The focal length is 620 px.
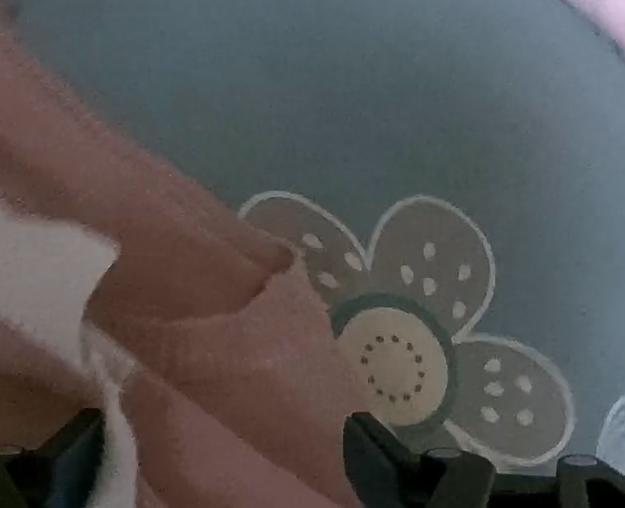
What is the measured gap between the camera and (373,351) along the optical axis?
247mm

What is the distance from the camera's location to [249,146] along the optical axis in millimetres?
270

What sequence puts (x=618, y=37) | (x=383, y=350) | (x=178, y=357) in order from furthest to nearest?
1. (x=618, y=37)
2. (x=383, y=350)
3. (x=178, y=357)

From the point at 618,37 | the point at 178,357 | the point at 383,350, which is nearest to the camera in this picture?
the point at 178,357

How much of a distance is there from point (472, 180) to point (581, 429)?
0.450 feet

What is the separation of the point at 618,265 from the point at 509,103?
4.59 inches

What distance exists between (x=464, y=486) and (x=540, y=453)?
19.3 centimetres

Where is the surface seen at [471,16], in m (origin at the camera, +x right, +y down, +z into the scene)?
(0.112, -0.161, 0.391)

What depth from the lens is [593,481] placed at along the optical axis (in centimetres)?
8.8

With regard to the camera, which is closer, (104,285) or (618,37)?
(104,285)

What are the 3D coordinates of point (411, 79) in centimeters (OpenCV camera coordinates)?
(5.7, -9.8, 33.3)

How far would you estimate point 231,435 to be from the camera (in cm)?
19.3

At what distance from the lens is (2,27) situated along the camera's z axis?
236mm

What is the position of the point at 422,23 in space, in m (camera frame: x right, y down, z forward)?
(0.072, -0.144, 0.364)

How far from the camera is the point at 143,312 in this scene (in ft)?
0.68

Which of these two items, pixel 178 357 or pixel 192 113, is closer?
pixel 178 357

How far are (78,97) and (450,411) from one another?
20.7 centimetres

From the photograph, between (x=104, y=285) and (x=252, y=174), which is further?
(x=252, y=174)

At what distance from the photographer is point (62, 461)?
0.10 metres

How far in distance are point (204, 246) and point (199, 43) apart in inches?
4.60

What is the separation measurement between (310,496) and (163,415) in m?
0.06

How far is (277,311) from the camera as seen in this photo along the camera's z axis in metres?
0.23

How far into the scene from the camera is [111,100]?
25.2 centimetres
